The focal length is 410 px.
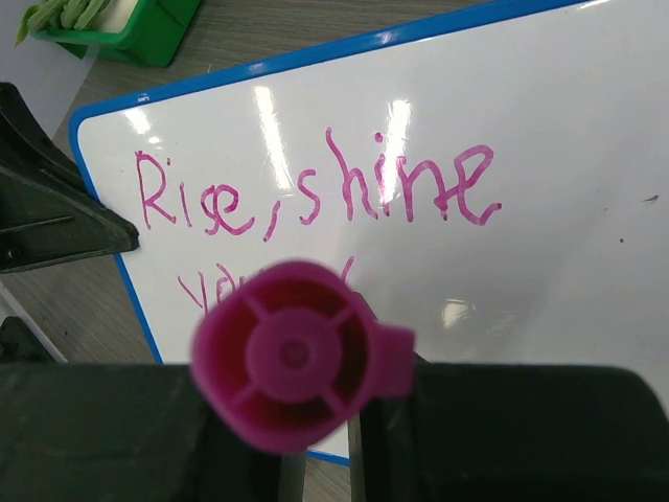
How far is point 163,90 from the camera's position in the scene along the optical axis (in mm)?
182

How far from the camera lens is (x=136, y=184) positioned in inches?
8.27

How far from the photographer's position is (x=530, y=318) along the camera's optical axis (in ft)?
0.486

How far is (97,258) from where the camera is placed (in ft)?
1.401

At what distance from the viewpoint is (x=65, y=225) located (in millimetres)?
223

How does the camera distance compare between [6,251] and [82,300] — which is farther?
[82,300]

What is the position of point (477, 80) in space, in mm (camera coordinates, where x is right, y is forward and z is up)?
(44, 127, 53)

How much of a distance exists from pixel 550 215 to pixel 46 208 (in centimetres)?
24.4

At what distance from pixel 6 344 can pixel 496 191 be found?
51.7cm

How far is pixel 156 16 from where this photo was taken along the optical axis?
1.399 ft

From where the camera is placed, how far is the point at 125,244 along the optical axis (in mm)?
222

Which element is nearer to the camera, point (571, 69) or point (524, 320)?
point (571, 69)

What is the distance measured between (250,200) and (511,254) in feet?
0.361

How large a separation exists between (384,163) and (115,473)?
0.441 ft

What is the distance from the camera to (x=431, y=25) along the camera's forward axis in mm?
127

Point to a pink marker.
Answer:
[286,356]

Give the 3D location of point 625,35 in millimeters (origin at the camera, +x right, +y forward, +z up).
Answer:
(78, 109, 58)

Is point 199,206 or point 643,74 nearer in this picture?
point 643,74
